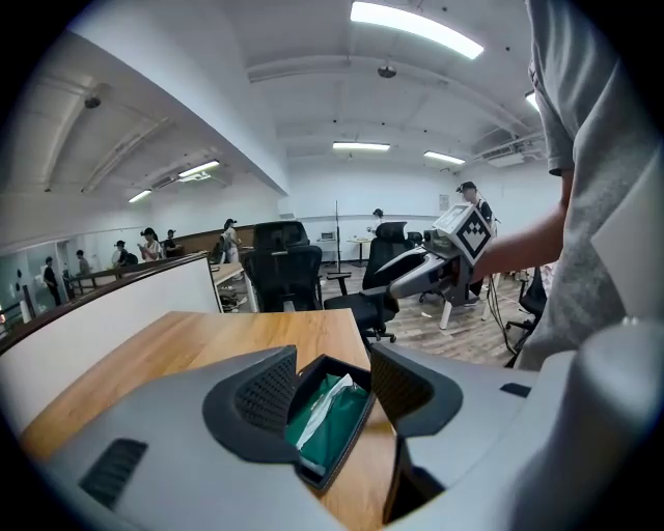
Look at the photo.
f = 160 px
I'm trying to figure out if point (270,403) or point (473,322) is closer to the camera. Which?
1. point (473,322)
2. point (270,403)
2.

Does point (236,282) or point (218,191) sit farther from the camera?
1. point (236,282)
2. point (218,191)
2.

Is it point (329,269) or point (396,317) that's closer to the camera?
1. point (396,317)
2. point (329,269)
1.

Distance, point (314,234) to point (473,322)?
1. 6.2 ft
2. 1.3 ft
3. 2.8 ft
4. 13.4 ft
4.

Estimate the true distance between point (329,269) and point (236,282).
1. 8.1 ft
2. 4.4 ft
1.

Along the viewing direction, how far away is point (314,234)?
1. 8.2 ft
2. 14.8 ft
2.

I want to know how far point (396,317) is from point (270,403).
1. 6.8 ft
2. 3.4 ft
1.

